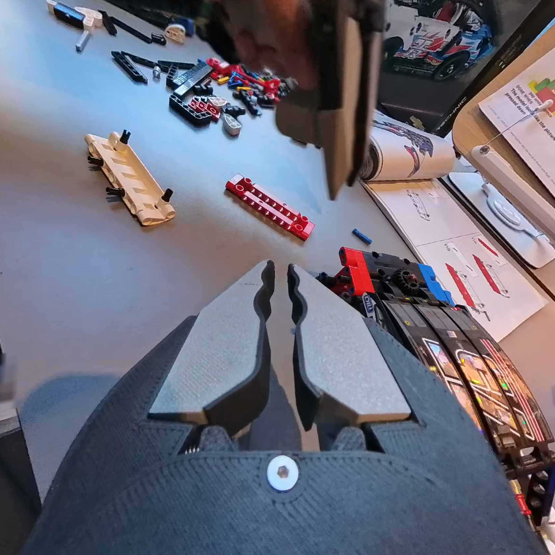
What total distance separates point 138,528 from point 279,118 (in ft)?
0.740

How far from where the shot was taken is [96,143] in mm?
207

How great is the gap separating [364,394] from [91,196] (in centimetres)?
21.6

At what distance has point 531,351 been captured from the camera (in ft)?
0.965

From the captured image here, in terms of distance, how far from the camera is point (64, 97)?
0.235m

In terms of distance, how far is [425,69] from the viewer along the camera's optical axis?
0.505 m

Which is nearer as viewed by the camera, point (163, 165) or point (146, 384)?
point (146, 384)

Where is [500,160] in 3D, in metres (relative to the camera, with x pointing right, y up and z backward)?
(0.318, 0.164, -0.382)

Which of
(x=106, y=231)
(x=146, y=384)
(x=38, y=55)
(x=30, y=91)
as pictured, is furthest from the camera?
(x=38, y=55)

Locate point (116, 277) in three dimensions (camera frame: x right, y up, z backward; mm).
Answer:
(-101, -1, -165)

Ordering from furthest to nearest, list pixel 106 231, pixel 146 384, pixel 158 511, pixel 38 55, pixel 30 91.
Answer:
pixel 38 55 > pixel 30 91 > pixel 106 231 > pixel 146 384 > pixel 158 511

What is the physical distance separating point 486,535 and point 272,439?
0.125 meters

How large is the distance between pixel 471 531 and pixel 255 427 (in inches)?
4.89

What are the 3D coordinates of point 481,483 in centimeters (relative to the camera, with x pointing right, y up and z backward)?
(4.0, -4.1, -4.9)

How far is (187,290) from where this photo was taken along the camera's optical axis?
17.9 cm

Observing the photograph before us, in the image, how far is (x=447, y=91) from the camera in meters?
0.480

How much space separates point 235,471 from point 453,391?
0.398 ft

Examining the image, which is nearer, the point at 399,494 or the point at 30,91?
the point at 399,494

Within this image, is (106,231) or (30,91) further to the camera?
(30,91)

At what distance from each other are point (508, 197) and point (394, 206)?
0.205m

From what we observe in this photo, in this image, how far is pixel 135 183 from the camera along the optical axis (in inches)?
8.09

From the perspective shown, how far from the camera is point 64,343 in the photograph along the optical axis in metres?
0.136

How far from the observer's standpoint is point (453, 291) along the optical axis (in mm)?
297
